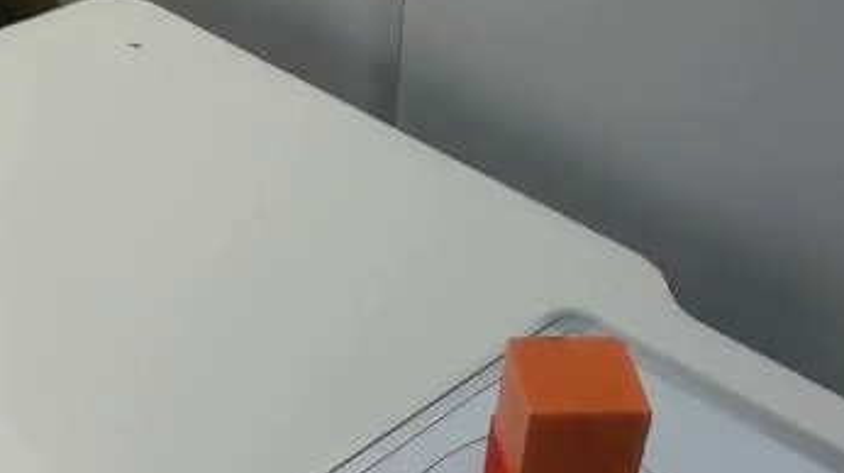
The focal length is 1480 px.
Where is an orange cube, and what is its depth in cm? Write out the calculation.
Position in the image: (574, 415)
Opposite edges: (496, 423), (650, 423)
Size in pixels = 650 - 496 = 154 px
True size ~ 6.5 cm
Depth = focal length * true size / size in pixels = 1480 * 6.5 / 154 = 62.5 cm
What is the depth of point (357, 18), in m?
1.018
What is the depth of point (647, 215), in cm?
89.6
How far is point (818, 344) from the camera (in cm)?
83.8
